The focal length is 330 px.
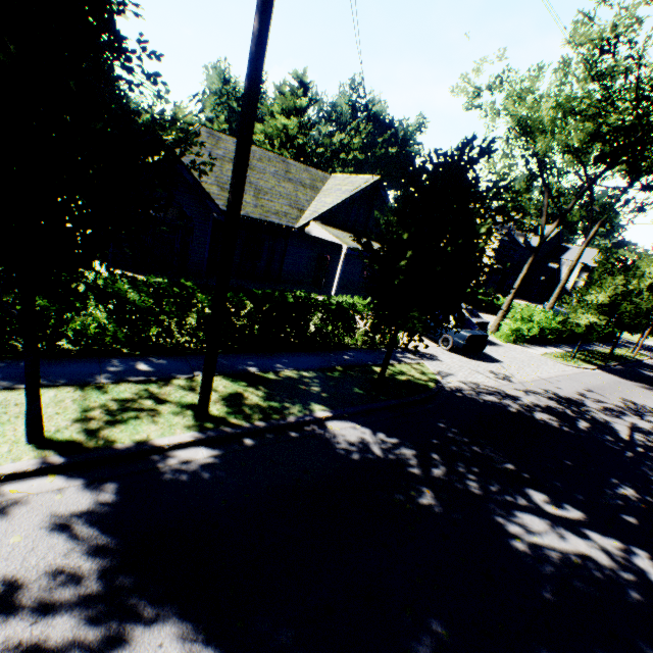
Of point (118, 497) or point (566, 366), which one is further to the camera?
point (566, 366)

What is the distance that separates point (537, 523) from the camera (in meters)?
5.75

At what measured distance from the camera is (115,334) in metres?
7.72

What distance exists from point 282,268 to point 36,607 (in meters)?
18.5

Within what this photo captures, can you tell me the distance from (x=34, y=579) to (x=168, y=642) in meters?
1.53

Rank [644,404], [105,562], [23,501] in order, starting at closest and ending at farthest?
[105,562], [23,501], [644,404]

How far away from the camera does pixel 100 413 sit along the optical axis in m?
5.55

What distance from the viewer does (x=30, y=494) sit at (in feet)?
13.4

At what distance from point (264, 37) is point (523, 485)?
353 inches

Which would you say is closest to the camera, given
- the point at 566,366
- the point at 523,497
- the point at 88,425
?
the point at 88,425

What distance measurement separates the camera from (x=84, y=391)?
600cm

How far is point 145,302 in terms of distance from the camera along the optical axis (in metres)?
7.32

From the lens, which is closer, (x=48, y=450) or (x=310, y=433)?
(x=48, y=450)

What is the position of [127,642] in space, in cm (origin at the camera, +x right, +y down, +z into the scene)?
(-183, 289, 299)

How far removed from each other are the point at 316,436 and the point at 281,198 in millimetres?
17285

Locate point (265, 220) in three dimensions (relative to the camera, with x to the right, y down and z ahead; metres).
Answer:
(-3.44, -5.98, 18.48)

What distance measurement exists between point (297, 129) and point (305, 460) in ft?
178

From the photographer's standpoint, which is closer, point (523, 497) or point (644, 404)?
point (523, 497)

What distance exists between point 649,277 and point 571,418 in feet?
61.6

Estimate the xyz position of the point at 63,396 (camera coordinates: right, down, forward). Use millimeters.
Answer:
(-4614, 1228, 5734)

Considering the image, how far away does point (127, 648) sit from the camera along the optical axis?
2953 mm

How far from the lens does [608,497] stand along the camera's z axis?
23.1 ft

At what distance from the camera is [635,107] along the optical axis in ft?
46.3
